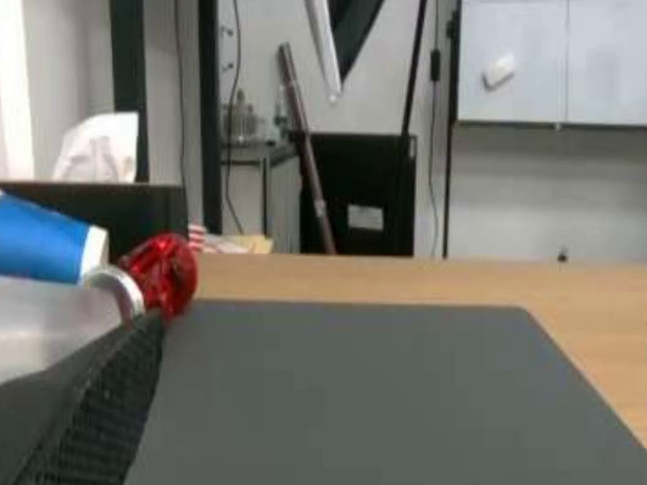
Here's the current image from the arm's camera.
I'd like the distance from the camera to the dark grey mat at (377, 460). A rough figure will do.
about 33 cm
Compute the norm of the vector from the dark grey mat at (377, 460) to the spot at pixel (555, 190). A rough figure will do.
about 283 cm
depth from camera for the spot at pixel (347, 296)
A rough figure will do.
about 66 cm
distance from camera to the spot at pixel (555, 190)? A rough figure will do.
about 291 cm
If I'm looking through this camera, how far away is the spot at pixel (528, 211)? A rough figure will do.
about 293 cm
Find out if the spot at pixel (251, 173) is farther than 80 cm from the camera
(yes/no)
yes
